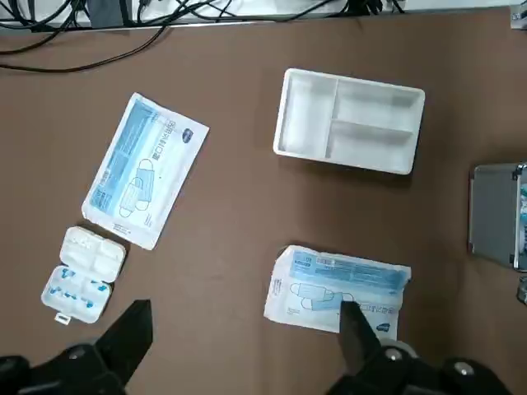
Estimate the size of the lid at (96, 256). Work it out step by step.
Physical span ≈ 11.4 cm
Edges: (63, 242), (120, 267)
Span in pixels = √((120 − 63)² + (267 − 242)²) = 62 px
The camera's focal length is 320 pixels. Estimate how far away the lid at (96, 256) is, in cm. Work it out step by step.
Depth = focal length × physical span / span in pixels = 320 × 11.4 / 62 = 58.8 cm
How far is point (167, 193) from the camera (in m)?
0.57
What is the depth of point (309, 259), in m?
0.56
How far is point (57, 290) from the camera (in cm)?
58.0
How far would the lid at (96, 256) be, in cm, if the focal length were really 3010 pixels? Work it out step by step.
Depth = focal length × physical span / span in pixels = 3010 × 11.4 / 62 = 553.5 cm
